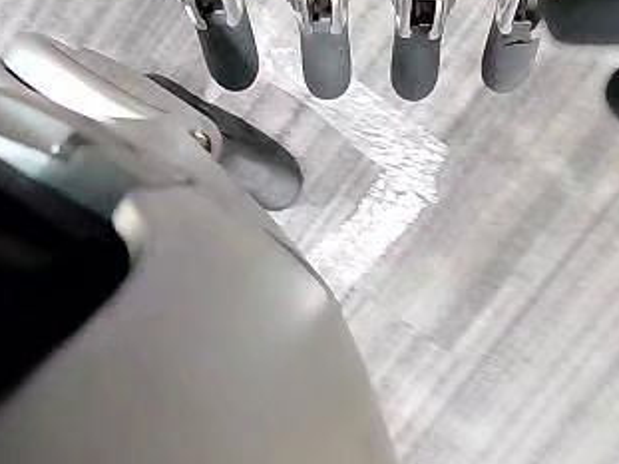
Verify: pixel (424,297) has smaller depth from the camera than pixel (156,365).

no

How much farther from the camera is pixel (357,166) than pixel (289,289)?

approximately 45 centimeters

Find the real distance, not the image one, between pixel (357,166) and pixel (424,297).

approximately 16 centimeters

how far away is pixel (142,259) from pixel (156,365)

approximately 2 centimeters

